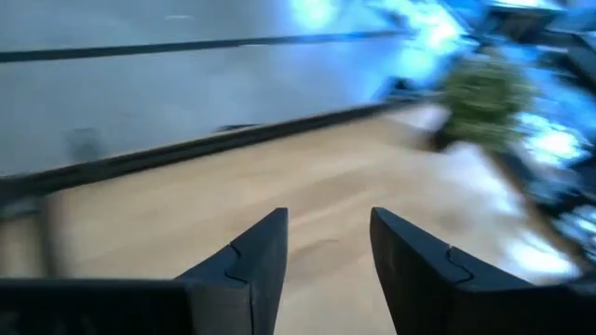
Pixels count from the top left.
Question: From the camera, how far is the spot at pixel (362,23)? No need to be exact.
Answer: About 282cm

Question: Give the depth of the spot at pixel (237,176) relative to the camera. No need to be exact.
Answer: About 47cm

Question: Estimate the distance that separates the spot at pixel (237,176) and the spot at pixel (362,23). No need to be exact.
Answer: About 281cm

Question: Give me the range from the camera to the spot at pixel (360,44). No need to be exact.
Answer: About 261cm

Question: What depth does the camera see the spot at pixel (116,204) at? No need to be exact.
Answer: About 39cm

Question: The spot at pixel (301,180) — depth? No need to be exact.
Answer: About 51cm

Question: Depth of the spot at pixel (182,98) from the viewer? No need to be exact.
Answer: About 167cm

